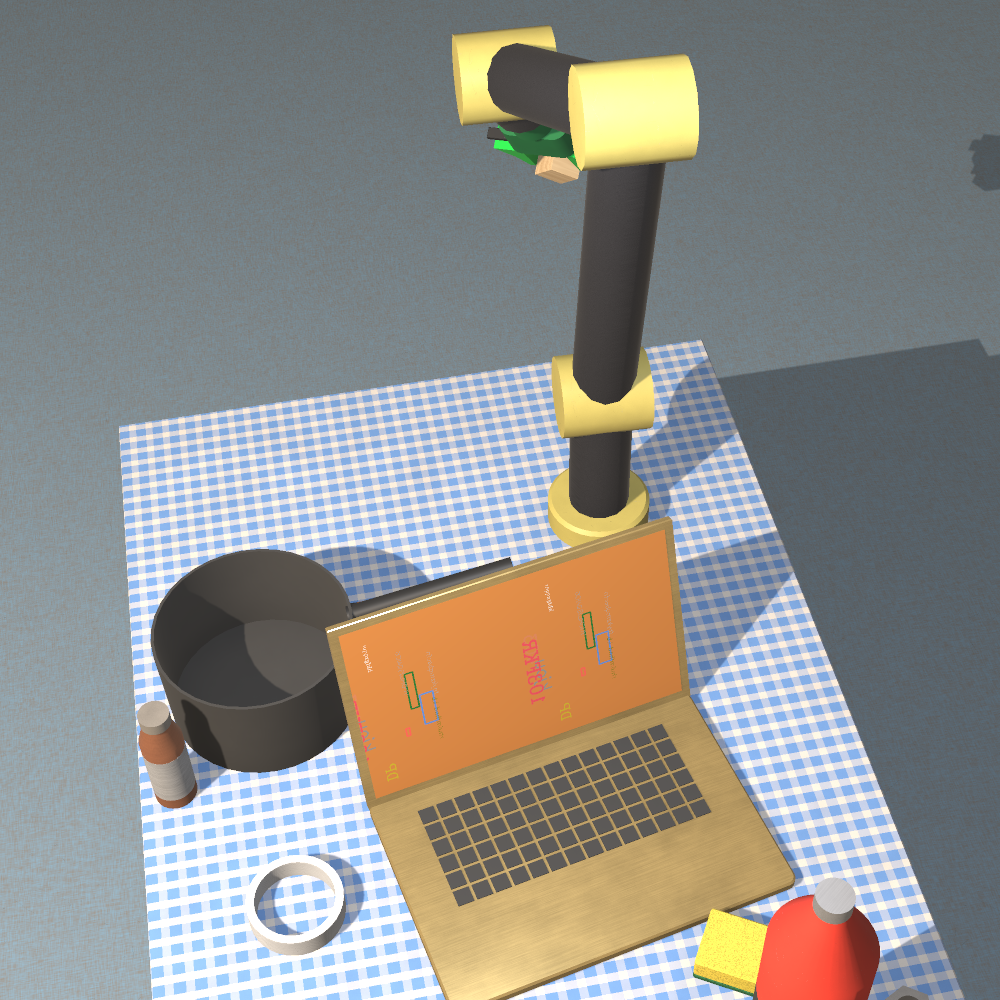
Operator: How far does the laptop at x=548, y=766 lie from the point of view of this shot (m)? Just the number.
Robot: 1.69
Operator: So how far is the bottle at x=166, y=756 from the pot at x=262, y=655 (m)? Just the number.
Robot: 0.21
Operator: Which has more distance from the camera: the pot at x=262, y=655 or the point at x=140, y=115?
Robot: point at x=140, y=115
